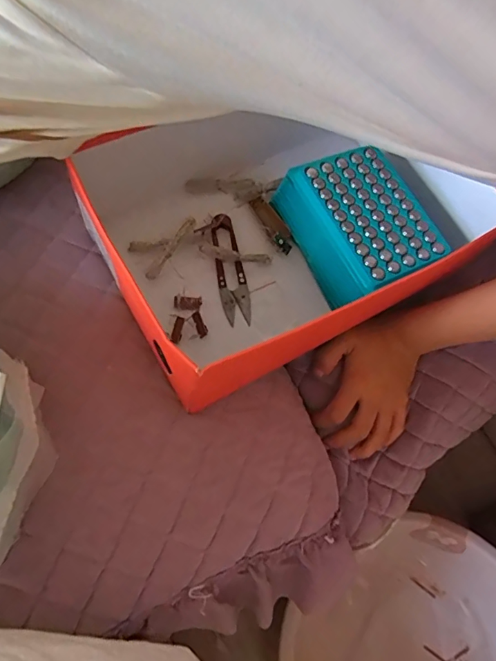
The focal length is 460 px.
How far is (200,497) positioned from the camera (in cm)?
32.2

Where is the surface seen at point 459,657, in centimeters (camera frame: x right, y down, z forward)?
(29.4, 45.6, 64.3)

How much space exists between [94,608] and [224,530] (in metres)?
0.09

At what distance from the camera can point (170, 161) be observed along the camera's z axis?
1.341ft

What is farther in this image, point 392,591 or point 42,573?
point 392,591

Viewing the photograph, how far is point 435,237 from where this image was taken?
38.1cm

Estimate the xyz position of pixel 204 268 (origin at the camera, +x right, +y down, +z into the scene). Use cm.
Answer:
(-3.7, -5.4, 39.6)

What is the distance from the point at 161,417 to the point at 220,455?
2.01 inches

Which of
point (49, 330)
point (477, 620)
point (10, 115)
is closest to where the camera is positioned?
point (10, 115)

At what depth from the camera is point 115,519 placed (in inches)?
11.97

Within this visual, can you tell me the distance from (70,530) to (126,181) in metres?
0.28

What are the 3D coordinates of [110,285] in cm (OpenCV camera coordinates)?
(-11.3, -3.7, 38.0)

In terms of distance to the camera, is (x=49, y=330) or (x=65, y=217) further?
(x=65, y=217)

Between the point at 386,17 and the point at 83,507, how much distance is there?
31.3 cm

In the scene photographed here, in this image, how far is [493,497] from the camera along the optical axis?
28.36 inches

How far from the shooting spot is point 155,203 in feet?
1.36

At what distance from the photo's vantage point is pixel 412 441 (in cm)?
44.6

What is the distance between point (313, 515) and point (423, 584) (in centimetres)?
46.7

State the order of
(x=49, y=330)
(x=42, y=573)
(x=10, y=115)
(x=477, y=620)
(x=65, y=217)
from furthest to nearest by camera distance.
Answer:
(x=477, y=620), (x=65, y=217), (x=49, y=330), (x=42, y=573), (x=10, y=115)

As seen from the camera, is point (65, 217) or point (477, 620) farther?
point (477, 620)

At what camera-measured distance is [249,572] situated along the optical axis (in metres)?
0.34

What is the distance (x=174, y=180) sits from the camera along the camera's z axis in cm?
41.6
